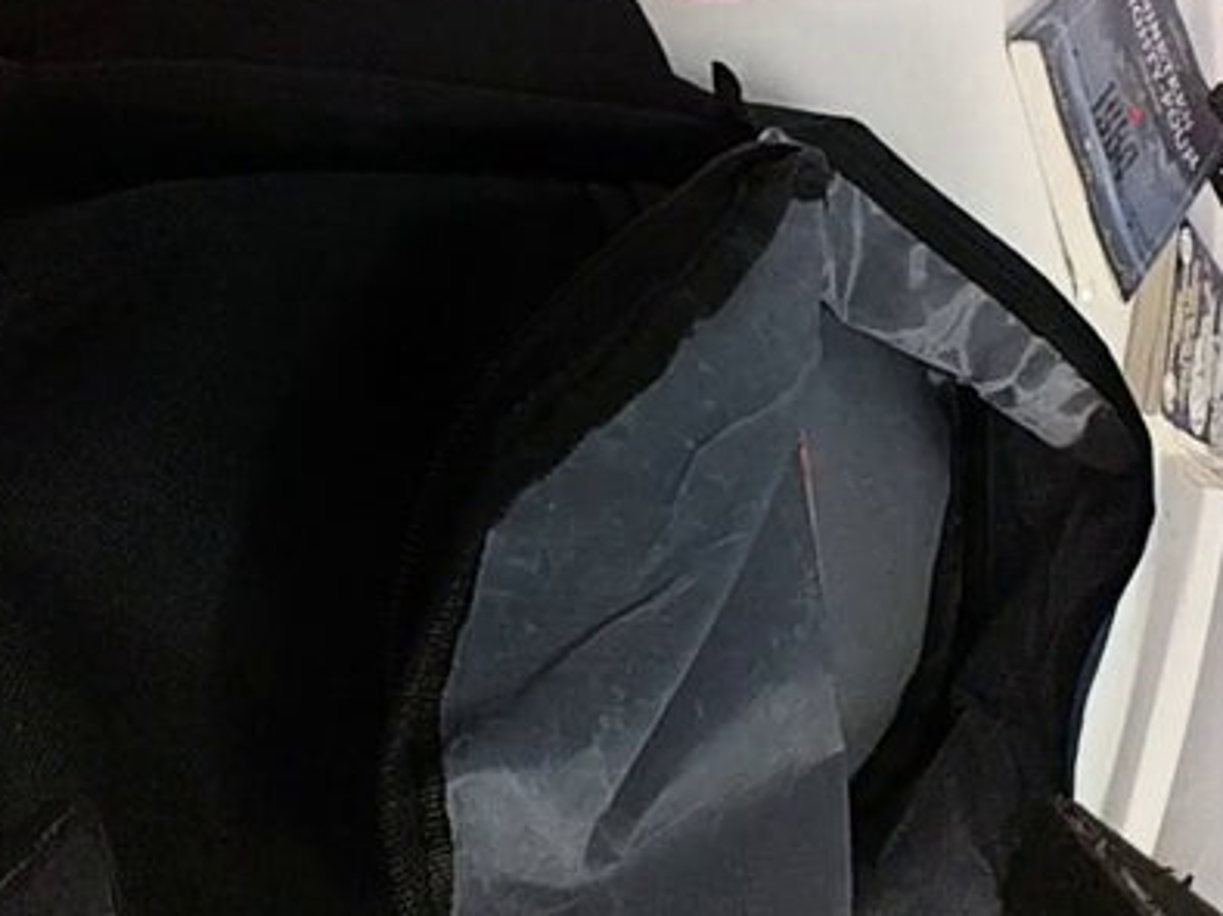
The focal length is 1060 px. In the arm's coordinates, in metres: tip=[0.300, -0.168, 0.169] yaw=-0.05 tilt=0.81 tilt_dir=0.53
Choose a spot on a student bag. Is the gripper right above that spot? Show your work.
Student bag: pixel (166, 476)
Spot straight below the gripper: (195, 622)
Gap right in the picture ≈ -0.003 m
Gap up in the picture ≈ 0.025 m
Picture right, in the arm's axes = (cos(yaw), sin(yaw)) = (cos(-0.05), sin(-0.05)) = (0.999, -0.050)
Picture up, in the arm's axes = (-sin(yaw), cos(yaw)) = (0.050, 0.999)
Move = gap right * picture right + gap up * picture up = -0.003 * (0.999, -0.050) + 0.025 * (0.050, 0.999) = (-0.002, 0.025) m
Goal = tip + move = (0.300, -0.168) + (-0.002, 0.025) = (0.298, -0.143) m
Length of the move = sqrt((-0.002)^2 + 0.025^2) = 0.025 m
Lined up (within 0.02 m)? 0.025 >= 0.02, so no
